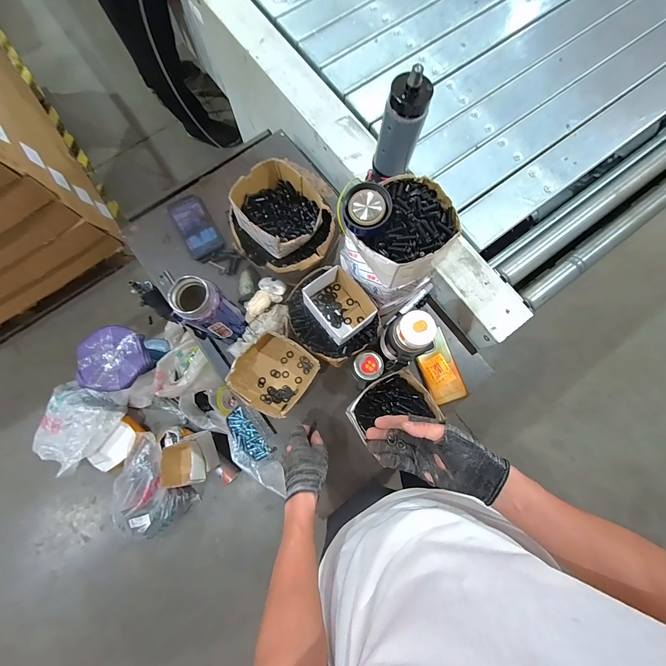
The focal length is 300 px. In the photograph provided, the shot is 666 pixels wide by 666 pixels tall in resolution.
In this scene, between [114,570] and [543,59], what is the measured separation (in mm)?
2135

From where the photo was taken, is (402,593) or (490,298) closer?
(402,593)

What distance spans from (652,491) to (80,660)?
2276 mm

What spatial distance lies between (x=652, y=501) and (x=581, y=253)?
4.413 feet

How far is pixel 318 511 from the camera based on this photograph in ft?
1.994

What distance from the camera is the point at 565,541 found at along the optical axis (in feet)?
1.109

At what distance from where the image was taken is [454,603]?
0.284 m

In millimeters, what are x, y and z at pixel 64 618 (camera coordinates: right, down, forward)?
(-961, 1022, 1087)

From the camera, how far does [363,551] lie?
0.407 metres

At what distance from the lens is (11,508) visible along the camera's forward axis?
1234 millimetres

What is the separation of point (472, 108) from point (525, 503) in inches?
33.11

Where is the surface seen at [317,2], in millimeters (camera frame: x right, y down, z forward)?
(-40, -871, 802)

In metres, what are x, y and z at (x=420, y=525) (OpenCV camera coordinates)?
(0.112, 0.247, 0.391)

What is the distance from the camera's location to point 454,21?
0.788 m

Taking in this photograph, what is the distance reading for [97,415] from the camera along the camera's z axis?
1152mm

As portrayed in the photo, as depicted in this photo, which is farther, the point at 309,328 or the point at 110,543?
the point at 110,543

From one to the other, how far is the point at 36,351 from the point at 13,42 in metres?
1.758

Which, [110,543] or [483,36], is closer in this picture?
[483,36]

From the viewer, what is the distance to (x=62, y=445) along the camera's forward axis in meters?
1.138

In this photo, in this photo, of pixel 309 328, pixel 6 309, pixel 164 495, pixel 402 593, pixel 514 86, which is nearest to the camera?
pixel 402 593

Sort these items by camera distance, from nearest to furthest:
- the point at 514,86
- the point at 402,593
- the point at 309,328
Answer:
the point at 402,593 < the point at 309,328 < the point at 514,86

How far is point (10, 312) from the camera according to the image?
1.190m

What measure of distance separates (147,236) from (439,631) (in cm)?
86.2
